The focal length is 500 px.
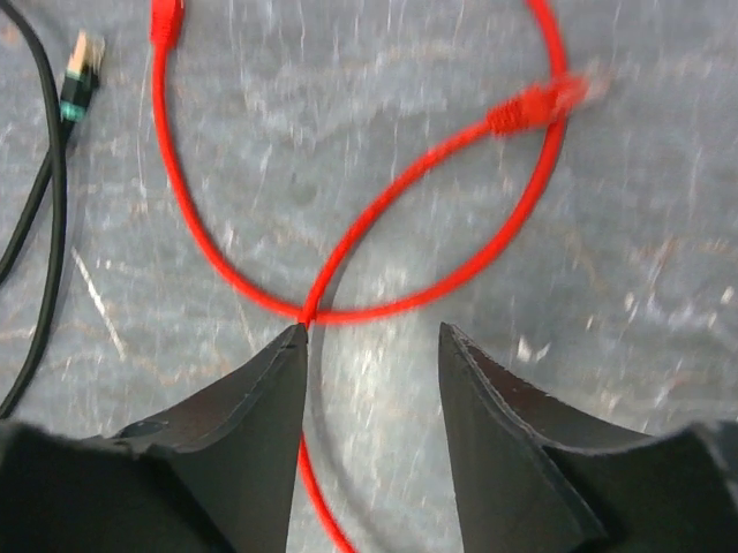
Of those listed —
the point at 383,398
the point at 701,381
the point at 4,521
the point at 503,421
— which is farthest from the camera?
the point at 383,398

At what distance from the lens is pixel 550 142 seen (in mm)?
188

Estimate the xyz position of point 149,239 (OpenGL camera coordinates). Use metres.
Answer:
(-0.112, 0.019, -0.256)

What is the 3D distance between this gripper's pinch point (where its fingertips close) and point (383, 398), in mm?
73

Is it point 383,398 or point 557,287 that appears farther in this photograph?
point 383,398

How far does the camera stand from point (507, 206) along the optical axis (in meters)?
0.196

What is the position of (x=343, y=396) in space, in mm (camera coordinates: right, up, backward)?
(-11, -53, -220)

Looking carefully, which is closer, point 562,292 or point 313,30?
point 562,292

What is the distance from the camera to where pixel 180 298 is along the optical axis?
0.250 meters

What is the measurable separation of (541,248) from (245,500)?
0.492 ft

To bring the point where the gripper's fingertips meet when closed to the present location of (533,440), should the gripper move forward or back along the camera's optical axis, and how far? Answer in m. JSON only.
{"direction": "back", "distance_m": 0.084}

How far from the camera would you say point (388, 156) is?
21.3 centimetres

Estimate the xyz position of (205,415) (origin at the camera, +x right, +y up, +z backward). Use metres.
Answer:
(-0.027, -0.023, -0.081)

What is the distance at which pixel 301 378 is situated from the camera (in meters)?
0.134

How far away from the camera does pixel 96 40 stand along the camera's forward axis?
0.261 meters

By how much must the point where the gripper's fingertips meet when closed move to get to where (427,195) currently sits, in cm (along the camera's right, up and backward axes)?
(2.3, 5.1, -5.8)

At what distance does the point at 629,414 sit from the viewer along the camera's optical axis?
18.2 centimetres

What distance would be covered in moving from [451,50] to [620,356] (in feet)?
0.454

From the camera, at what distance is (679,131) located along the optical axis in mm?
176

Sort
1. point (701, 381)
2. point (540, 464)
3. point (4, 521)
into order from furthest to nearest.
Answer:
point (701, 381), point (540, 464), point (4, 521)

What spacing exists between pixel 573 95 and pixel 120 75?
0.225 meters

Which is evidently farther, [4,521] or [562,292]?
[562,292]

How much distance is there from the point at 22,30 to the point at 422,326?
0.854 feet

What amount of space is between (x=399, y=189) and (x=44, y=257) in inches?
8.28

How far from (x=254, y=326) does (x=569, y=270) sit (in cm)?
14.1

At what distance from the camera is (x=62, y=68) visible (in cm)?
27.6

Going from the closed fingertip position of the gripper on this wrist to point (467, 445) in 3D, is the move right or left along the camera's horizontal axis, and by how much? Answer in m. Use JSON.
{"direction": "right", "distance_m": 0.019}
